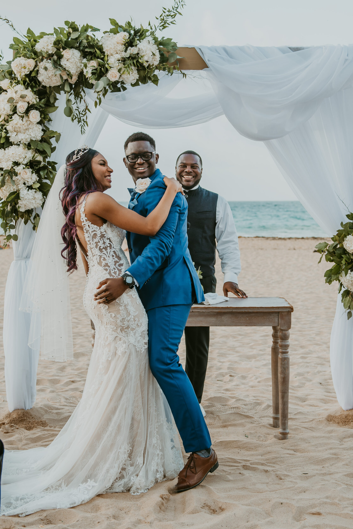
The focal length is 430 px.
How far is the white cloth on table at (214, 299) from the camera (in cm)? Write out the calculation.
Edge pixels: (204, 297), (229, 298)
Real size ≈ 19.7 cm
Size in pixels = √((229 − 204)² + (298 − 297)²) = 25 px
Distance from the camera = focal length × real size ÷ size in pixels = 430 × 19.7 ÷ 25 = 338.8 cm
